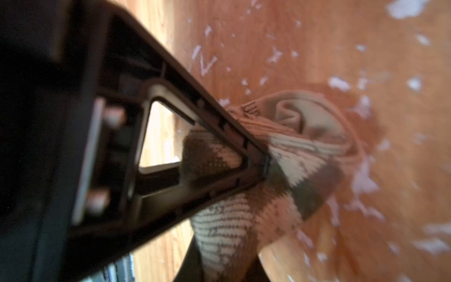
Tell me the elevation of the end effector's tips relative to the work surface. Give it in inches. The drop is 0.9 in.
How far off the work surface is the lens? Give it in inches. The camera is at 4.0 in.
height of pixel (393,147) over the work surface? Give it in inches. It's 0.0 in up.
